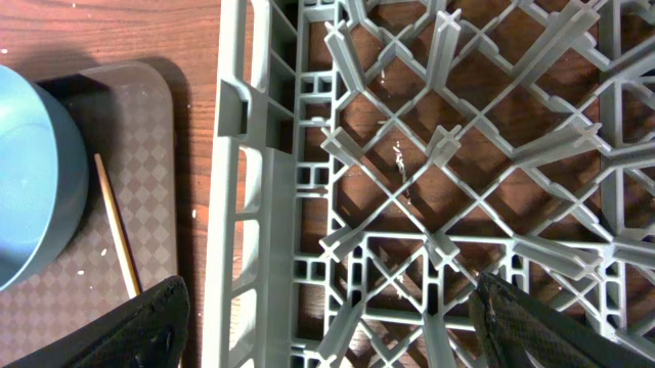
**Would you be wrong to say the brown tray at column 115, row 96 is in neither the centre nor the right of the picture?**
No

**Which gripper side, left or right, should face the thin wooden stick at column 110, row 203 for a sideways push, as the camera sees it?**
Left

